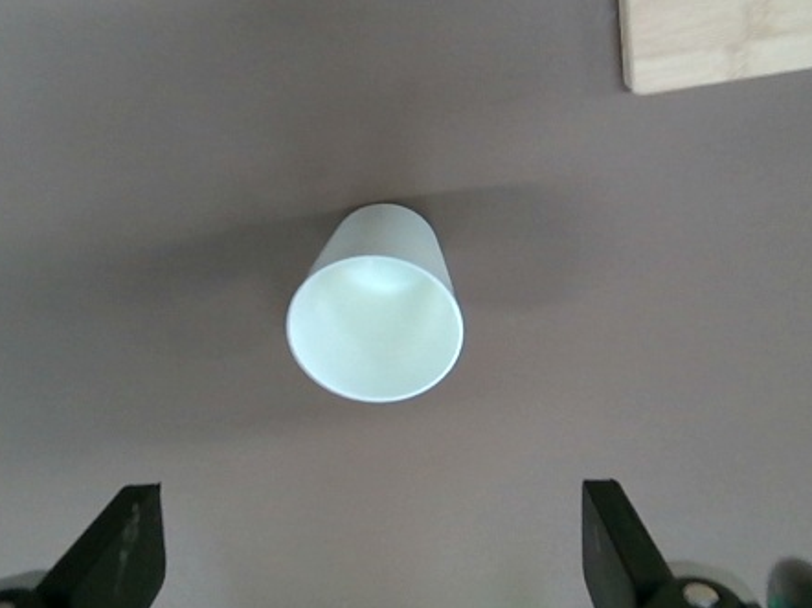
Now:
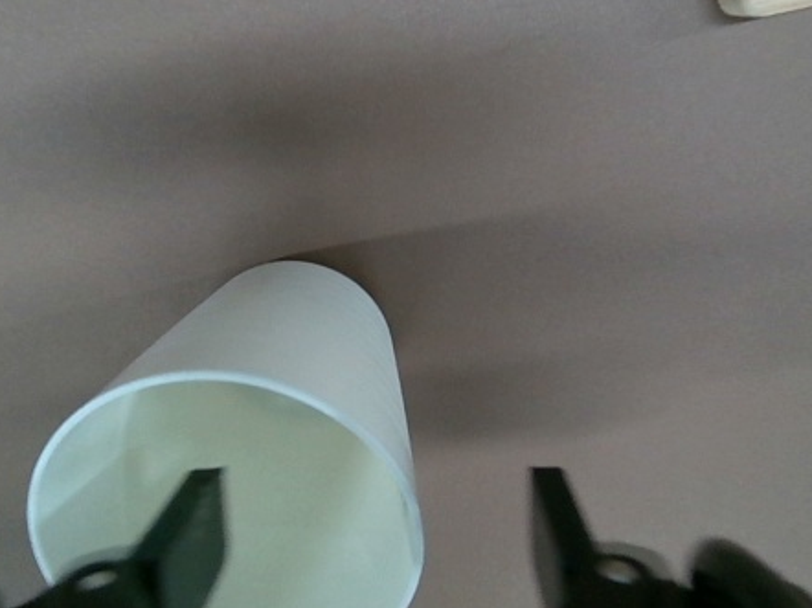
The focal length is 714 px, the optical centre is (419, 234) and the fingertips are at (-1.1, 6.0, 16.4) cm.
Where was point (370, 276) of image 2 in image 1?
[427, 213]
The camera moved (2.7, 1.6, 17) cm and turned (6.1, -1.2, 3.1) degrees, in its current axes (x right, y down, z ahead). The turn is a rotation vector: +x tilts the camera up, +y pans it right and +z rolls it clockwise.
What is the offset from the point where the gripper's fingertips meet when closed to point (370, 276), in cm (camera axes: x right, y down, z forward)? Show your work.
In image 1: (427, 213)
Lens distortion: small
Without the rotation = (427, 213) rotated by (-6.1, 1.2, -3.1) degrees = (443, 288)
Parallax in x = 443 - 370 = 73 px
Pixels from centre = 443 - 419 = 24 px
Depth = (focal length · move right - pixels from centre · move ahead) / parallax = (714 · 2.7 - 24 · 17) / 73 = (1927.8 - 408) / 73 = 1519.8 / 73 = 20.8 cm
Right of the camera = (x - centre x) · depth / focal length = (370 - 419) · 20.8 / 714 = -1.4 cm
Down from the camera = (y - centre y) · depth / focal length = (276 - 234) · 20.8 / 714 = 1.2 cm
From the fingertips = (right, down, depth) - fingertips = (-1.4, 1.2, 20.8) - (-1.1, 6.0, 16.4) = (-0.3, -4.8, 4.4) cm
Would the fingertips close on that exact spot? no
